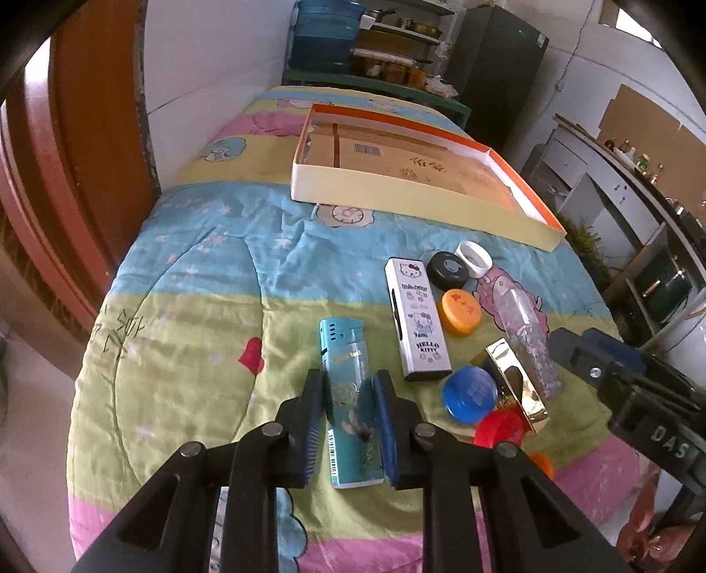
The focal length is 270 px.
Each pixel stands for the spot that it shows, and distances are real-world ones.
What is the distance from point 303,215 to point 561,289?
260 mm

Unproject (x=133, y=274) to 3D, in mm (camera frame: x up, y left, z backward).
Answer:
(23, 143, -136)

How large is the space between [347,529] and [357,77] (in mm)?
1218

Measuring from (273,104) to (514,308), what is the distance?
0.514 meters

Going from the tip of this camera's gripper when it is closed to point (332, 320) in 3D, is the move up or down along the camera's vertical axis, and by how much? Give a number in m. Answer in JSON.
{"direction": "up", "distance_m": 0.029}

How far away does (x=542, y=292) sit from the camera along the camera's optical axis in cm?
20.2

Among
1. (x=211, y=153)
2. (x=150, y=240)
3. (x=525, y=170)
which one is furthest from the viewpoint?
(x=525, y=170)

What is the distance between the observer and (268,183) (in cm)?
21.2

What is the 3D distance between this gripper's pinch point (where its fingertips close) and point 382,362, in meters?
0.021

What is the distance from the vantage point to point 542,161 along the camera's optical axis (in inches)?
42.98

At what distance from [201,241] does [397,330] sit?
14.1 cm

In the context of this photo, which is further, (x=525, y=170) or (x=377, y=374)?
(x=525, y=170)

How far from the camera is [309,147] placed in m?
0.255

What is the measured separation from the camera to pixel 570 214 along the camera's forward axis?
3.355ft

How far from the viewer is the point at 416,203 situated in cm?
20.8

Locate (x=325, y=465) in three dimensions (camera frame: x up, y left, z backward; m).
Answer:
(-0.068, 0.010, -0.104)

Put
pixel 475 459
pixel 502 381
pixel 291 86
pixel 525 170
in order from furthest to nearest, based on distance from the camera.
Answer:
pixel 525 170
pixel 291 86
pixel 502 381
pixel 475 459

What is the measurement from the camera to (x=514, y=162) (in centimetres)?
179.4

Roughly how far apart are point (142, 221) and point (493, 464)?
0.265 m

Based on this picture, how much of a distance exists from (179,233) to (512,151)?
262.3cm

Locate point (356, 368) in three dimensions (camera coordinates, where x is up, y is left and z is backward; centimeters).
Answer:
(-2.7, -0.3, -12.2)

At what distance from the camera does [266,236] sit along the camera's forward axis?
0.567ft

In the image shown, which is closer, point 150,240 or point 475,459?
point 475,459

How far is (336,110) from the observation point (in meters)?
0.312

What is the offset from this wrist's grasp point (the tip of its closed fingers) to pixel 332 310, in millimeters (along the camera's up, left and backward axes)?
(34, 9, -19)

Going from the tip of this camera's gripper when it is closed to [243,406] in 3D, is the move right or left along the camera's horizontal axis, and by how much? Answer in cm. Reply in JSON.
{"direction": "left", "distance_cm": 4.8}

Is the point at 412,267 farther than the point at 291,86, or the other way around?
the point at 291,86
